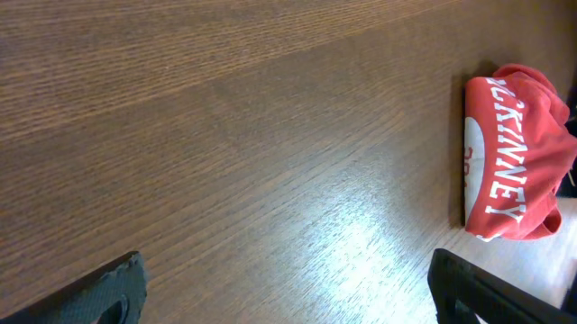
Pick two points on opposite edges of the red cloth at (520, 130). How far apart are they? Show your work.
Physical size ≈ 23.9 cm
Opposite edges: (520, 66), (520, 238)
Apparent size = 238 - 66 = 172 px
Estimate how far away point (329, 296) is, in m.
0.244
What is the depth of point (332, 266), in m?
0.248
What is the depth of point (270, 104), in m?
0.225
